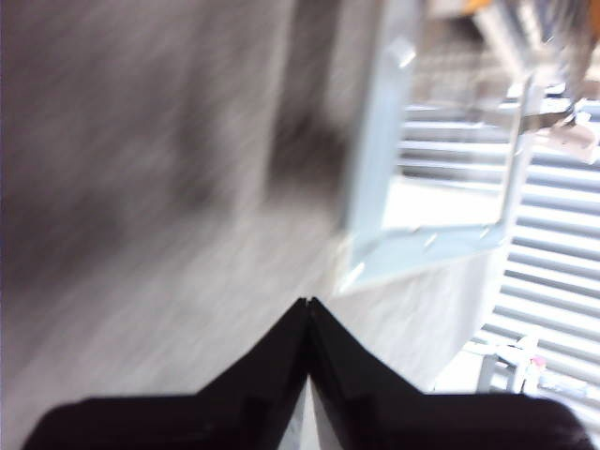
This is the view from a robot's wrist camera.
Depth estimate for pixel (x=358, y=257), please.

~15.6 cm

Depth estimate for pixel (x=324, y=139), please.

~20.7 cm

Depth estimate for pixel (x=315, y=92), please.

~19.2 cm

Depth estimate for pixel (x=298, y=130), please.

~18.9 cm

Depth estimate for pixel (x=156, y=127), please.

~13.1 cm

